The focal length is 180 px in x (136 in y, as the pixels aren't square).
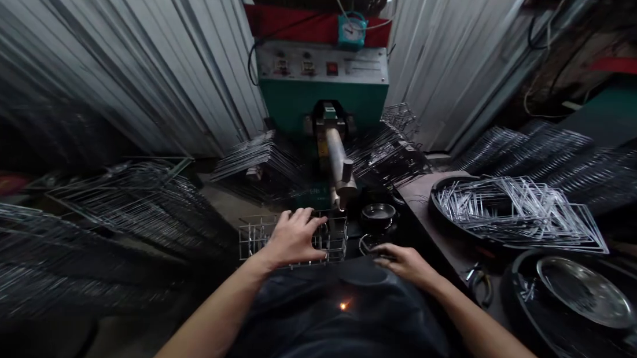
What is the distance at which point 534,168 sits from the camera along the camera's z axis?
38.06 inches

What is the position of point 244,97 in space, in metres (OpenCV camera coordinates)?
(-0.399, -0.606, 1.129)

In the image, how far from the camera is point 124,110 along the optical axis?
1.22m

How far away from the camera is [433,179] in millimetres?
802

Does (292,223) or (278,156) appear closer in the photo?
(292,223)

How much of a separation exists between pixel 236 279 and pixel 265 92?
566mm

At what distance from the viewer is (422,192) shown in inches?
29.57

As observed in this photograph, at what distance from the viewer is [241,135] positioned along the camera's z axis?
4.532ft

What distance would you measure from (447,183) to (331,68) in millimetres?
715

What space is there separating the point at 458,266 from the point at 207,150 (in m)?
1.72

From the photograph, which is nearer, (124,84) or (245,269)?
(245,269)

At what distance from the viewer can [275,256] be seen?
1.025 feet

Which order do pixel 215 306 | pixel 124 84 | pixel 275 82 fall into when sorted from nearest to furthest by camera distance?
pixel 215 306 < pixel 275 82 < pixel 124 84

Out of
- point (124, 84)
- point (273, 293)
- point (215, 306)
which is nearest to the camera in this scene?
point (215, 306)

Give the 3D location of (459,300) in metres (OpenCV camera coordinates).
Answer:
(0.221, 0.254, 0.250)

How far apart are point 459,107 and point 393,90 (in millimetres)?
588

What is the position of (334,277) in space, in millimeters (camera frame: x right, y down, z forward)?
(47, 358, 500)

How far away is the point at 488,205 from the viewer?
625 millimetres

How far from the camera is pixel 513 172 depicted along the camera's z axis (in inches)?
41.85

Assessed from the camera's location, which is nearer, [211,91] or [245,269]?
[245,269]

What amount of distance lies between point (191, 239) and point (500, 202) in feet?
4.26

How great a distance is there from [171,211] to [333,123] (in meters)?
0.68

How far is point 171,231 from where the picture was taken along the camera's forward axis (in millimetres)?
784
